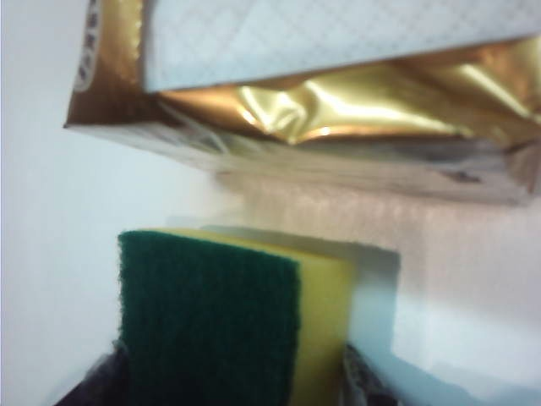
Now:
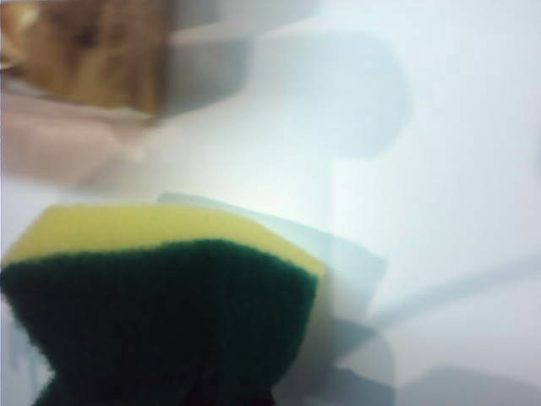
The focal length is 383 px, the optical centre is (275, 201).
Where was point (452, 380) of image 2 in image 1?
out of view
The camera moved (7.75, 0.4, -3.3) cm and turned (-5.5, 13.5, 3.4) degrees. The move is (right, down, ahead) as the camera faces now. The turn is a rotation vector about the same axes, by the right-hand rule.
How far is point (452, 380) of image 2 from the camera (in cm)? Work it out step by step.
Same point in image 1: out of view, so can't triangulate
Estimated depth ≈ 7.8 cm
